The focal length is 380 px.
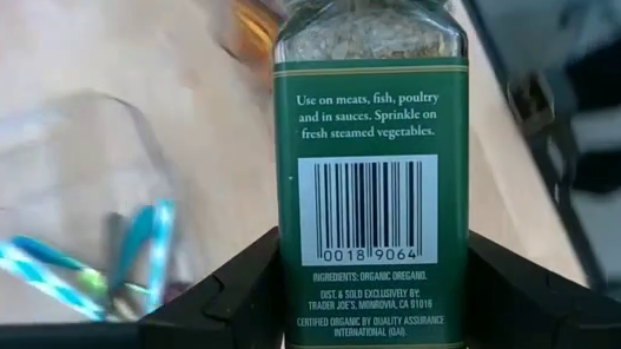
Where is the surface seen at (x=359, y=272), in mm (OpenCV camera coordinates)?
(11, 21, 80)

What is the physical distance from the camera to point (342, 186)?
0.08 m

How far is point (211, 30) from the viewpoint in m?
0.36

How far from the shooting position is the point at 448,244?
79mm

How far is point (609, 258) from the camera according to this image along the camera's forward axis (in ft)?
1.09

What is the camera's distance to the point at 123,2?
36.7 cm

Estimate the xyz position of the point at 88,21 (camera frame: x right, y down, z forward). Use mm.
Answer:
(-206, -142, 361)

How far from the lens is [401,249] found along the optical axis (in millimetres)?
79

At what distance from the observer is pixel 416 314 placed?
8.0 centimetres

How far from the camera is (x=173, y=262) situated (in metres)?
0.32

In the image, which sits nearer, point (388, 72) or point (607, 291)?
point (388, 72)

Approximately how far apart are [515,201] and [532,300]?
0.31 m

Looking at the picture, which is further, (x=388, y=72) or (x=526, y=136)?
(x=526, y=136)

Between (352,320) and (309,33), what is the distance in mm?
61

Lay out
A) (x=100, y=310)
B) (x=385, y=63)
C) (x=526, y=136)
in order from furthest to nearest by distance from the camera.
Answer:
(x=526, y=136) > (x=100, y=310) > (x=385, y=63)

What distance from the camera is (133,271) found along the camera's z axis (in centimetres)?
31.4

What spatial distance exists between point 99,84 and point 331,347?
35.0 centimetres

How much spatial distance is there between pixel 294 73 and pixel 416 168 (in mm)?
32

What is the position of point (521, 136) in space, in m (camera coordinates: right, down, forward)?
(0.201, -0.037, 0.353)

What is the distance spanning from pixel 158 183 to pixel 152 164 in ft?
0.06

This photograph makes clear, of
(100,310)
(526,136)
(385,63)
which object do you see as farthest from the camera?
(526,136)

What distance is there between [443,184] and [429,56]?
0.087 ft

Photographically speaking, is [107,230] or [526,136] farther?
[526,136]
